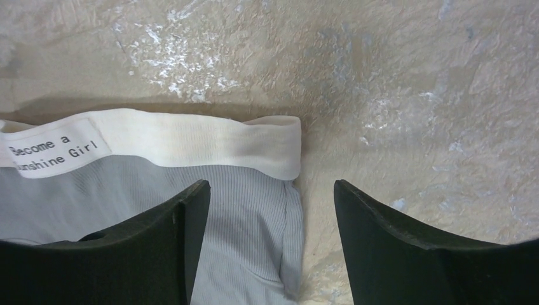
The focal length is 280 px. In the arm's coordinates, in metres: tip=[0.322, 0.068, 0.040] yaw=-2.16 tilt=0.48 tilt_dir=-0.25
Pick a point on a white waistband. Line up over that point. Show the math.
White waistband: at (177, 140)
Going straight down, the gripper lands at: (278, 165)
Gap right in the image ≈ -0.068 m
Gap up in the image ≈ 0.011 m
Image right, in the arm's axes = (cos(yaw), sin(yaw)) = (cos(-2.16), sin(-2.16)) = (-0.556, -0.831)
Image up, in the arm's axes = (-sin(yaw), cos(yaw)) = (0.831, -0.556)
Move = gap right × image right + gap up × image up = -0.068 × (-0.556, -0.831) + 0.011 × (0.831, -0.556) = (0.047, 0.050) m
Goal = tip + move = (0.322, 0.068) + (0.047, 0.050) = (0.369, 0.118) m
Length of the move = √(0.047² + 0.050²) = 0.069 m
Lined up before the move (within 0.02 m)? 0.069 ≥ 0.02, so no
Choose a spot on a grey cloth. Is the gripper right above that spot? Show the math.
Grey cloth: at (56, 208)
Going straight down, the gripper lands at: (278, 165)
Gap right in the image ≈ -0.187 m
Gap up in the image ≈ -0.057 m
Image right, in the arm's axes = (cos(yaw), sin(yaw)) = (cos(-2.16), sin(-2.16)) = (-0.556, -0.831)
Image up, in the arm's axes = (-sin(yaw), cos(yaw)) = (0.831, -0.556)
Move = gap right × image right + gap up × image up = -0.187 × (-0.556, -0.831) + (-0.057) × (0.831, -0.556) = (0.057, 0.187) m
Goal = tip + move = (0.322, 0.068) + (0.057, 0.187) = (0.379, 0.255) m
Length of the move = √(0.057² + 0.187²) = 0.195 m
Lined up (within 0.02 m)? 0.195 ≥ 0.02, so no
